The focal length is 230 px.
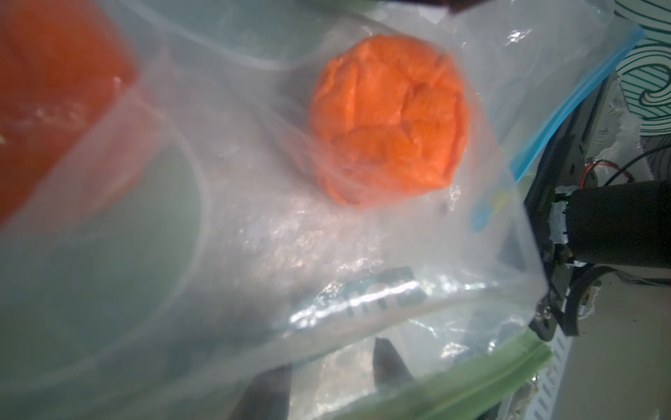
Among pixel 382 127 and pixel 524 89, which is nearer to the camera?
pixel 382 127

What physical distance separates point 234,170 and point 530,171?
0.254 meters

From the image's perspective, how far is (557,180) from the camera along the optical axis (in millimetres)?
220

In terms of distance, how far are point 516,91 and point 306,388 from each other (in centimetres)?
27.0

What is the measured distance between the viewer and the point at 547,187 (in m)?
0.219

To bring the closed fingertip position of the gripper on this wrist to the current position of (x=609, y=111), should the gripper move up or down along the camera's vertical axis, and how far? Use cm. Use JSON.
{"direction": "up", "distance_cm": 17.0}

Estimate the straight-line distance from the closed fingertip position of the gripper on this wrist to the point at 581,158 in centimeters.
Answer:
31.9

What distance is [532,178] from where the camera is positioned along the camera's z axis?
0.714 feet

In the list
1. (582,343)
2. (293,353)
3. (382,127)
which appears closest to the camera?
(382,127)

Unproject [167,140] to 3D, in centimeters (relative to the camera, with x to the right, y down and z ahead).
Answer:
(-6.4, -2.6, 9.1)

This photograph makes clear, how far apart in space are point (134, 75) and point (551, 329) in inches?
12.31

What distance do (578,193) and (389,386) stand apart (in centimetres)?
25.1

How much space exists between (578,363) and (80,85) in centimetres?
39.5

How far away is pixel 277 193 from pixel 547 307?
0.235 metres

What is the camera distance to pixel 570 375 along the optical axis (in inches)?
8.53

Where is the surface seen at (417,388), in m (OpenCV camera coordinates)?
(0.036, 0.070, 0.100)

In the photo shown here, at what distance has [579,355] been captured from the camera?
0.748 feet

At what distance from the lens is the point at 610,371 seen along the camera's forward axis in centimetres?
25.6

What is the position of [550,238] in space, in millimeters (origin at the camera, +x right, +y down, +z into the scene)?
(193, 22, 207)

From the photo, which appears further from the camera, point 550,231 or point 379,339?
point 550,231

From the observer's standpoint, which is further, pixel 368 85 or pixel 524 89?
pixel 524 89

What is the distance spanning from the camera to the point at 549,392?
199mm

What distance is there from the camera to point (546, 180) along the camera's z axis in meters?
0.223

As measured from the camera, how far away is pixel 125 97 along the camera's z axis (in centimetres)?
8.5

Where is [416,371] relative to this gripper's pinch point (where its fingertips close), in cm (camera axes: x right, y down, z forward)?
(5.0, 3.9, 4.5)

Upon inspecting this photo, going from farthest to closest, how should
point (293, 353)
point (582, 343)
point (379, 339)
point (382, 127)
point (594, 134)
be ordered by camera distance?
point (594, 134), point (582, 343), point (379, 339), point (293, 353), point (382, 127)
